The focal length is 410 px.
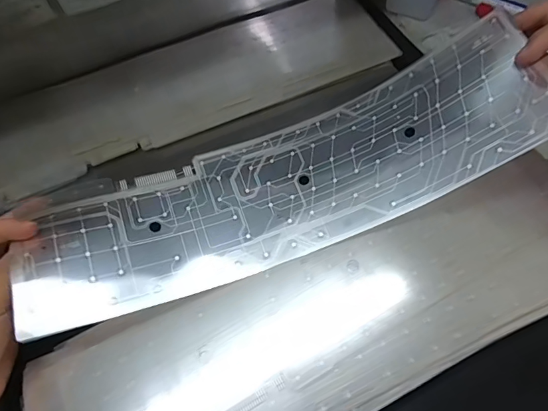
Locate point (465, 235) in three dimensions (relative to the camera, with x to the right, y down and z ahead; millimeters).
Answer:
(150, 23, 316)

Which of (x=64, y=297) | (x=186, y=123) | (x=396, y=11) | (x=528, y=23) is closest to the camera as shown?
(x=64, y=297)

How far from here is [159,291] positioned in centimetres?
30.2

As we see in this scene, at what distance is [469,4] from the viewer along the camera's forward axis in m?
0.485

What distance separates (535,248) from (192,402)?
276mm

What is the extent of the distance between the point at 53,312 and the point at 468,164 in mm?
308

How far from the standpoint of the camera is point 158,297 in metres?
0.301

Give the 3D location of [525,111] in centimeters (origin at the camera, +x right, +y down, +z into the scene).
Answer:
(17.9, -6.7, 28.7)

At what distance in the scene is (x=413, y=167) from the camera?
0.318 m

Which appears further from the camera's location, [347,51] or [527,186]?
[347,51]

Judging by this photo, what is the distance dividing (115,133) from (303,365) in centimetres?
29.5

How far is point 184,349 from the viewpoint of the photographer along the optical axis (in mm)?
293

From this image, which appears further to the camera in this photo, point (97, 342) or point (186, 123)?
point (186, 123)

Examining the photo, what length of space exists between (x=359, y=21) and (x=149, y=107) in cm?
25.9

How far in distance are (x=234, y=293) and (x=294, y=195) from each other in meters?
0.092

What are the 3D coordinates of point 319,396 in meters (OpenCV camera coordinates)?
(0.030, 0.126, 0.268)

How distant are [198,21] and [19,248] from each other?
308mm

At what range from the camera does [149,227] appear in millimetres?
321

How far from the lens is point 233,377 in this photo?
11.04 inches

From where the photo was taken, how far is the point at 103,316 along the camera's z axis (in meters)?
0.285

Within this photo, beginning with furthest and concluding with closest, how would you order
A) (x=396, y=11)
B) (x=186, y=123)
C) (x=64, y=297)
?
(x=396, y=11) → (x=186, y=123) → (x=64, y=297)

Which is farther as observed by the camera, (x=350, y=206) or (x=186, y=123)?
(x=186, y=123)

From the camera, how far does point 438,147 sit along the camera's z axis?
12.36 inches
